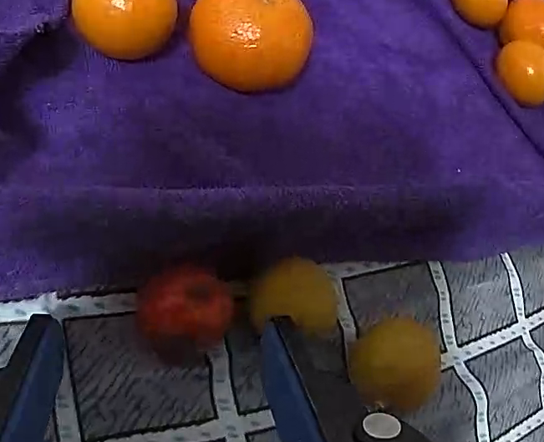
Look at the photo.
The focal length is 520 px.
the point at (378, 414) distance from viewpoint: 0.084 m
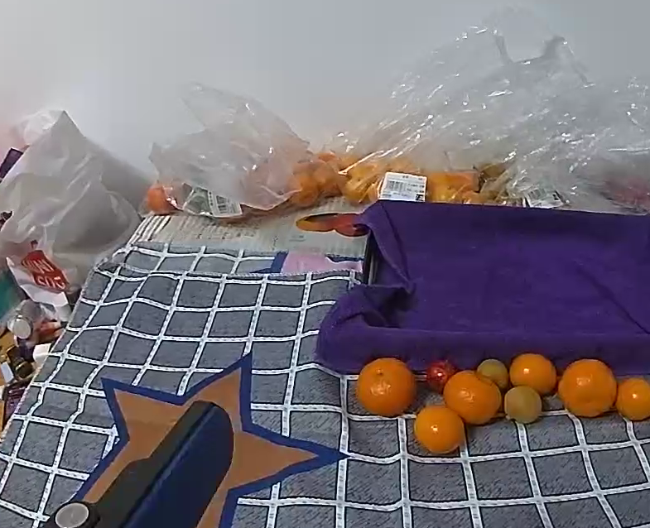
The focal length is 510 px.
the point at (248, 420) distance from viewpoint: 0.346 m
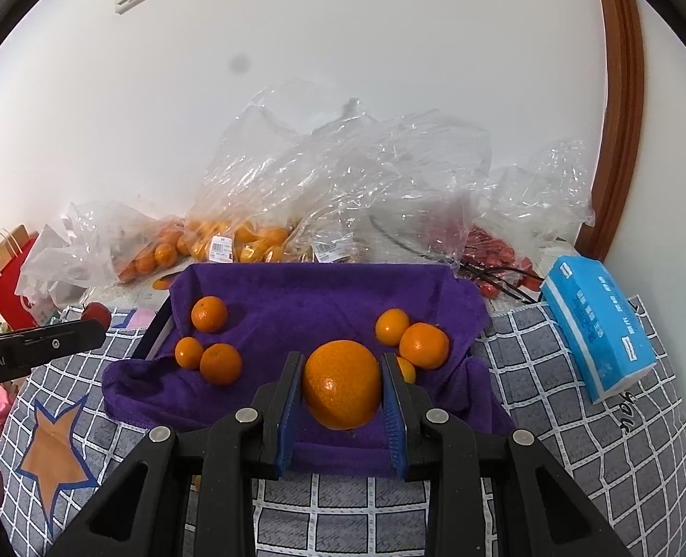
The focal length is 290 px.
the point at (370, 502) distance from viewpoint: 0.161 m
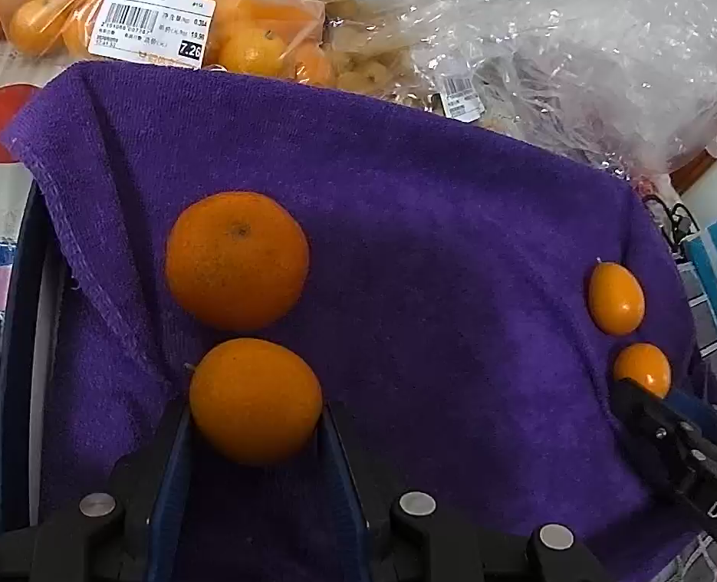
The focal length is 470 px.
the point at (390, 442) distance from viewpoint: 0.147 m
